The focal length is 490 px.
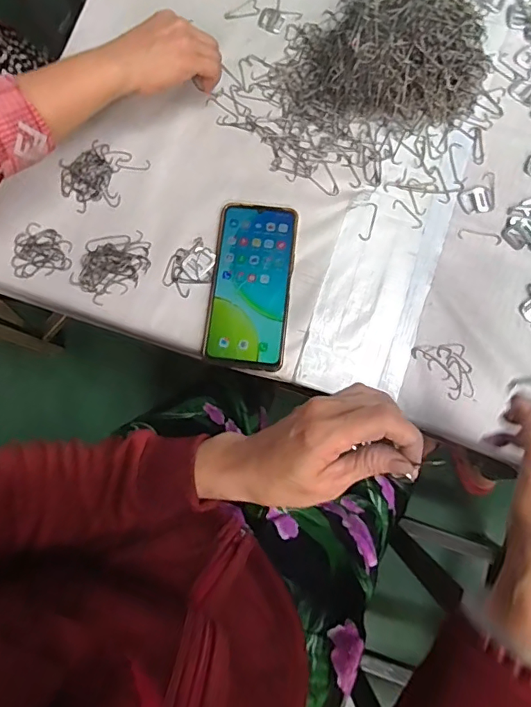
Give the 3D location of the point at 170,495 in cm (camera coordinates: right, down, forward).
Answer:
(-6.4, 9.3, 34.4)

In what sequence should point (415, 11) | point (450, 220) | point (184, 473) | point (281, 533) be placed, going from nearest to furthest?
point (184, 473), point (415, 11), point (450, 220), point (281, 533)

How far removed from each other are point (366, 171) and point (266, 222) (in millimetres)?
123

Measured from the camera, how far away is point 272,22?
1.694 ft

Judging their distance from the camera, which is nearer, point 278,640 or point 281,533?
point 278,640

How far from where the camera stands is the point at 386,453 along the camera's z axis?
316 mm

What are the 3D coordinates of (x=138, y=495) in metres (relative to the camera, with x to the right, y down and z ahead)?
(-0.088, 0.094, 0.349)

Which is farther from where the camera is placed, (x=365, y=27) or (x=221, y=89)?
(x=221, y=89)

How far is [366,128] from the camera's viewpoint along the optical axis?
1.649 ft

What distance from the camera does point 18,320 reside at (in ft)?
3.90

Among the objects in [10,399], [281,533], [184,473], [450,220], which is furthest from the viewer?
[10,399]

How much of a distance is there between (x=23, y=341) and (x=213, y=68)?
0.93m

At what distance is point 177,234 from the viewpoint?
489 millimetres

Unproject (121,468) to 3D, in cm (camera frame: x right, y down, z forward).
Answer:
(-10.0, 7.7, 34.9)

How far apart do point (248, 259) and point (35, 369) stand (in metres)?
1.02

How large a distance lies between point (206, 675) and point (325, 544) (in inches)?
13.12

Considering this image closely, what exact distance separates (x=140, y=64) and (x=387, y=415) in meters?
0.37

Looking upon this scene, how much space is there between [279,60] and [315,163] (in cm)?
13.4

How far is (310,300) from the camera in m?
0.49

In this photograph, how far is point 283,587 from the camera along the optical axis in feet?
1.64

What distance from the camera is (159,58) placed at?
417 mm

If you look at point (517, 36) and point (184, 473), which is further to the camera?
point (517, 36)

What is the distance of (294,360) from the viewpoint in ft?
1.58
